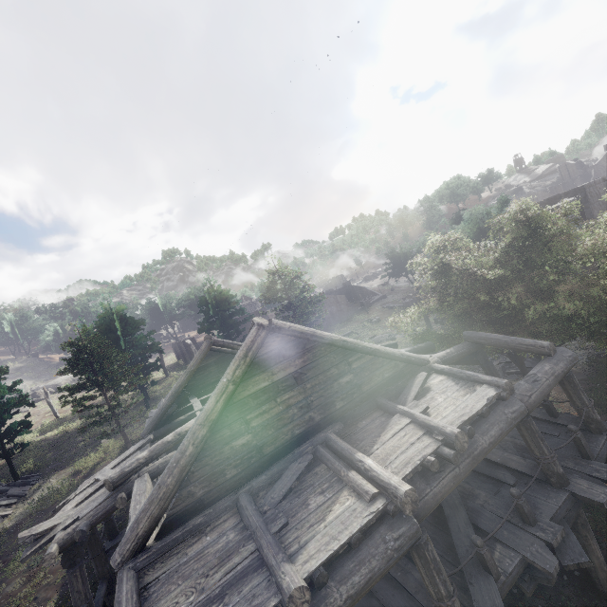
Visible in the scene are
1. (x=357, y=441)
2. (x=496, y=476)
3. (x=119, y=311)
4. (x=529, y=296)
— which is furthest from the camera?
(x=119, y=311)

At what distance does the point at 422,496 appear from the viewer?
5645 mm

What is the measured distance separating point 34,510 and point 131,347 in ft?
50.3

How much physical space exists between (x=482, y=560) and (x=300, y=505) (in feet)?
12.3

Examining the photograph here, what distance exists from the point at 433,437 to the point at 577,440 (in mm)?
4502

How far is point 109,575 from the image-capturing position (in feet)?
34.5

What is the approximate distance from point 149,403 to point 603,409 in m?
37.2

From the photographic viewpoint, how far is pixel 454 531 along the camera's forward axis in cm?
694

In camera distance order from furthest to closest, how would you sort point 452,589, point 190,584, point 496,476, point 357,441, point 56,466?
point 56,466
point 496,476
point 357,441
point 452,589
point 190,584

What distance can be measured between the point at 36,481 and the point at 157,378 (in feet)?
67.4

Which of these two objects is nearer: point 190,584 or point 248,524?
point 190,584

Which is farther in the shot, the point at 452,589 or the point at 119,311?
the point at 119,311

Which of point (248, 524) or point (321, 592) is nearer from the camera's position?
point (321, 592)

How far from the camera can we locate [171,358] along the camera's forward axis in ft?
191

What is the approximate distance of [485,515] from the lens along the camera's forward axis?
23.5 feet

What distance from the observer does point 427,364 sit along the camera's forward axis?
9219 millimetres

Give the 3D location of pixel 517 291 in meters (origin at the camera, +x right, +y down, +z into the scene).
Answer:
(7.29, -0.40, 10.34)

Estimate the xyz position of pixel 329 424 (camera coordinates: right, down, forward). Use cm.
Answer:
(66, 304, 762)

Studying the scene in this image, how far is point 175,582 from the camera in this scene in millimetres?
5023

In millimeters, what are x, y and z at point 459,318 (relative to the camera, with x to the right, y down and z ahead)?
(5956, 561, 11586)

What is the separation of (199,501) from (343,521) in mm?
3029

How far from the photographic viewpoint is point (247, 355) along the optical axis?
6918 millimetres

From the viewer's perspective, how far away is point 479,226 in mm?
30906
